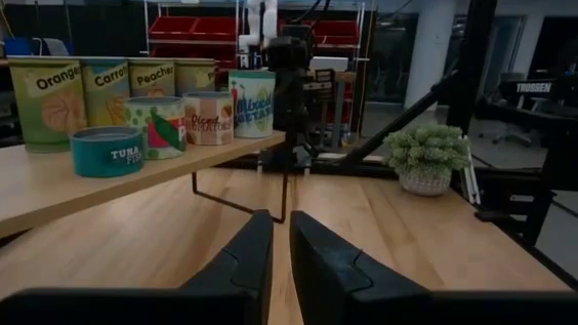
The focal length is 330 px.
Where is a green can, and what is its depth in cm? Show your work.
Pixel: (47, 84)
Edge pixels: (43, 57), (55, 151)
Apparent span = sqrt((55 - 43)^2 + (151 - 57)^2) = 95 px
Actual span: about 9.7 cm
Distance from the camera = focal length * actual span / apparent span = 330 * 9.7 / 95 = 33.7 cm
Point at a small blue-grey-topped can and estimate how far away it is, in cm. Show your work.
Pixel: (107, 147)
Edge pixels: (72, 151), (142, 151)
Apparent span = 142 - 72 = 70 px
Actual span: about 5.9 cm
Distance from the camera = focal length * actual span / apparent span = 330 * 5.9 / 70 = 27.8 cm
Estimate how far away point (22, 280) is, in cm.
37.6
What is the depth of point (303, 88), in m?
0.583
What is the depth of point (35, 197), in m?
0.247
